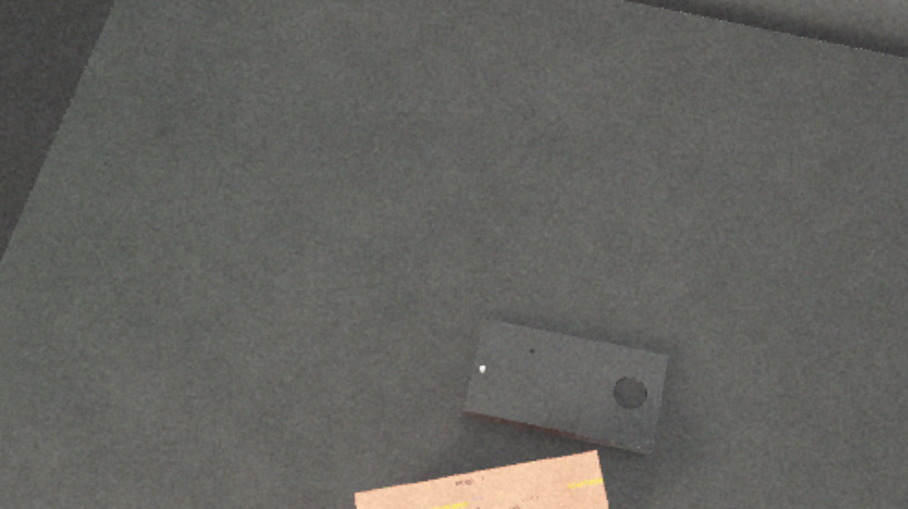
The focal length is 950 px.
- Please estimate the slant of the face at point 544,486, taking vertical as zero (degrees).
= 90
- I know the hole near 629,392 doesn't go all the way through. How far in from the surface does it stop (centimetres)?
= 0.9
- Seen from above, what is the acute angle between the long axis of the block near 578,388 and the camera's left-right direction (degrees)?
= 13
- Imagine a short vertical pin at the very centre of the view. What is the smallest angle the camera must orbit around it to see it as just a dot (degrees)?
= 23
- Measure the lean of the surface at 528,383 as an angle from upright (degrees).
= 90
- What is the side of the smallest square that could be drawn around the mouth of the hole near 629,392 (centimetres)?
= 3.2
